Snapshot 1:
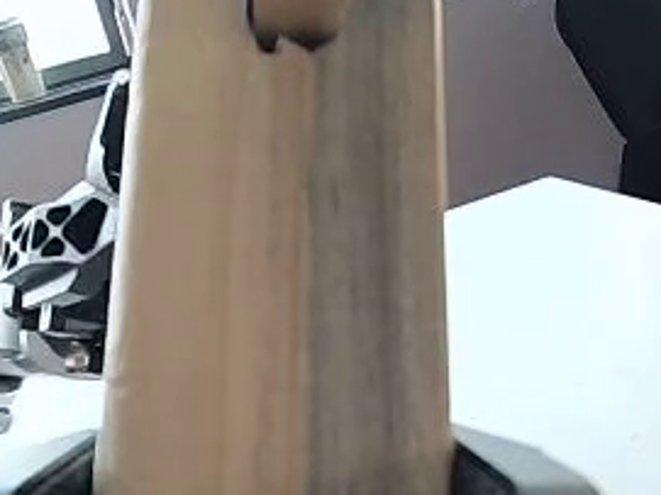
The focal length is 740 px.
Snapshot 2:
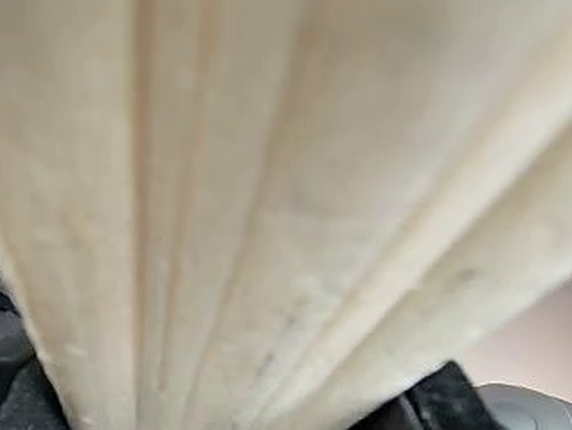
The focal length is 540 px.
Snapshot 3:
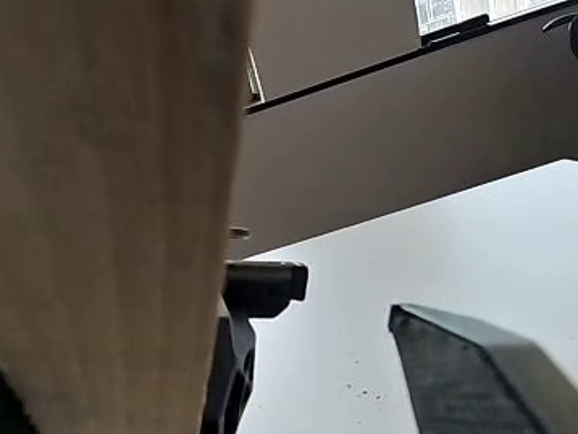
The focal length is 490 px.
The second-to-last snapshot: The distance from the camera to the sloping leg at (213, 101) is 0.041m.
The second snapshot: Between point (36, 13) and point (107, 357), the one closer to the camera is point (36, 13).
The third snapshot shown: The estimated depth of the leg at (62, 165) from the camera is 0.049m.
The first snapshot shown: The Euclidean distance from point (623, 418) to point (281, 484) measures 0.479m.
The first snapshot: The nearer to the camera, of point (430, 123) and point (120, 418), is point (120, 418).
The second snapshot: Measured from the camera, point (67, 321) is 0.056m away.
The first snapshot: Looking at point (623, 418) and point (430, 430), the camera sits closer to point (430, 430).
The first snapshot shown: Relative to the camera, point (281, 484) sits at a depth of 0.075m.
